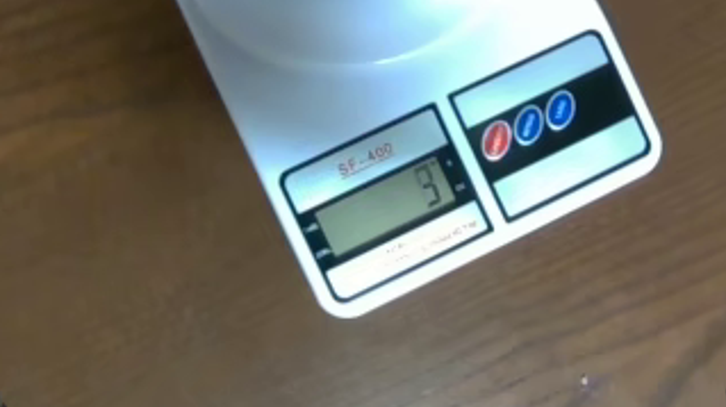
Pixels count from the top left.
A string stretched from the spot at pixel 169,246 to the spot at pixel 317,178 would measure 0.069 m.
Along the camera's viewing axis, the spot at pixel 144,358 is 0.296 m out.
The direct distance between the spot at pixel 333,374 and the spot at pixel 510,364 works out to 0.072 m.
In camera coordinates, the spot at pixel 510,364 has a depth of 0.300 m.
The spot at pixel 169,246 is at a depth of 0.302 m.
